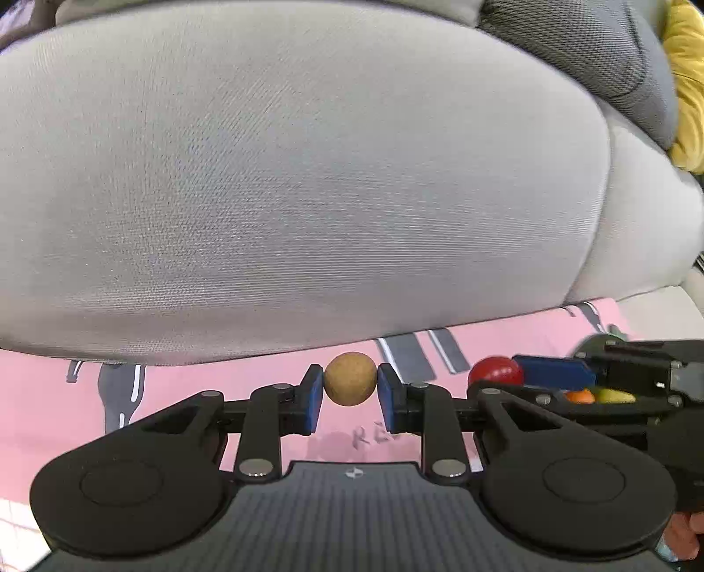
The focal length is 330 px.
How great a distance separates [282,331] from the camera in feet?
0.951

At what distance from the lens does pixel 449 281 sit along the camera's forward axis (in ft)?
1.047

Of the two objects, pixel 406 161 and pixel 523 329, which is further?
pixel 523 329

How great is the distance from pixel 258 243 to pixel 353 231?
7.5 cm

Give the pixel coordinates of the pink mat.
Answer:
[229,388]

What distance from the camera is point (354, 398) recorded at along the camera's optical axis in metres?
0.132

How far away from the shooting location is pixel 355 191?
24.1cm

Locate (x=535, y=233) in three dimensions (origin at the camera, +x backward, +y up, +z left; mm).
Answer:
(-325, 64, -201)

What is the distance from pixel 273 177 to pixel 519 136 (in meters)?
0.232

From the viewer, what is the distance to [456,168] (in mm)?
257

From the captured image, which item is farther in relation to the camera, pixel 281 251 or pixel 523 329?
pixel 523 329

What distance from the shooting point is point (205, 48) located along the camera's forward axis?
0.530ft

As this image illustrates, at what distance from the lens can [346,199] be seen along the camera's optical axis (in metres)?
0.242

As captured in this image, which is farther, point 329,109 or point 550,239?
point 550,239

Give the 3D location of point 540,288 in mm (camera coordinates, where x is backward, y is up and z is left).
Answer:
(-386, 3, -243)

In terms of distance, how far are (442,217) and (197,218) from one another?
0.200 meters

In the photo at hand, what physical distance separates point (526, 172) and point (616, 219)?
0.245 m

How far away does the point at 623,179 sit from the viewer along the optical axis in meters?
0.347

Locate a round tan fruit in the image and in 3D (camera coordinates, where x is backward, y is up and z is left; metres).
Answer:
[351,379], at (-0.132, -0.036, 0.002)
